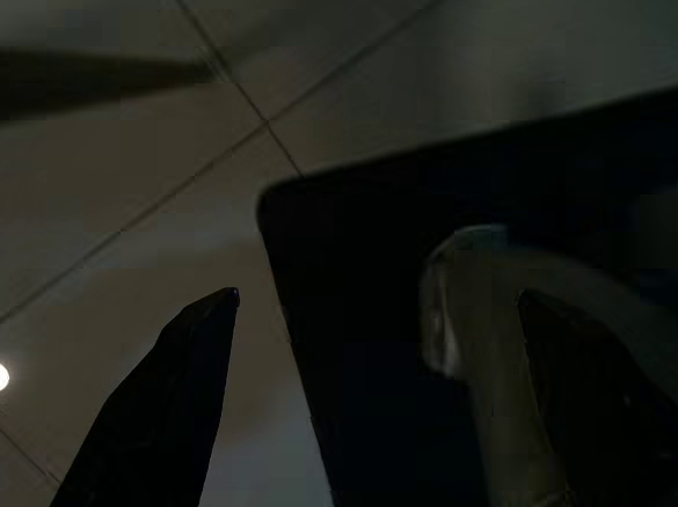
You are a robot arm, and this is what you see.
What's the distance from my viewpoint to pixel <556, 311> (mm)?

96

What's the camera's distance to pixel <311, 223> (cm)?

65.0

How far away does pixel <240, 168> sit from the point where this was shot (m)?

0.652

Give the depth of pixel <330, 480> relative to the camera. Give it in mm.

704

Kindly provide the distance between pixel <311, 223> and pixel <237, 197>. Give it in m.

0.110

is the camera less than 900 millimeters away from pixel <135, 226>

yes

